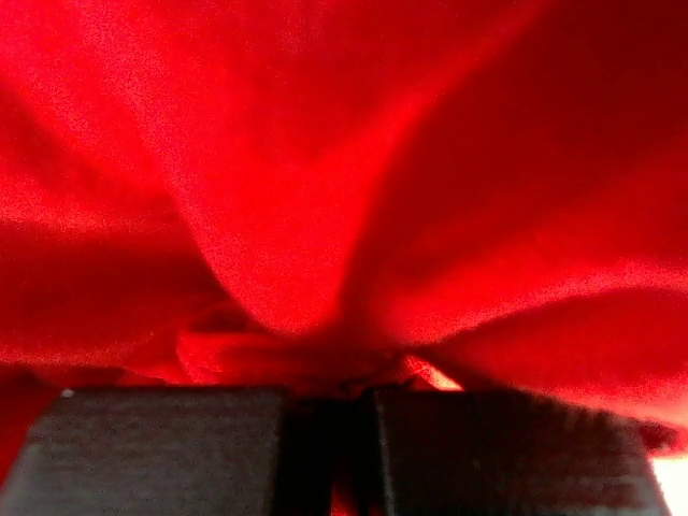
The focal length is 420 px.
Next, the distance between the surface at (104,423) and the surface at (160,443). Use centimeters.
0.5 centimeters.
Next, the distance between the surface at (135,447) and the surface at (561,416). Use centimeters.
3.3 centimeters.
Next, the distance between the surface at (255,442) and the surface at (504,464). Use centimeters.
1.9 centimeters.
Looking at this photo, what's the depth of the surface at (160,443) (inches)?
1.3 inches.
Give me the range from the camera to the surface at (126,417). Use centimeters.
3.4 centimeters.
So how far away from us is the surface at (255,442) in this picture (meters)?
0.033 meters.
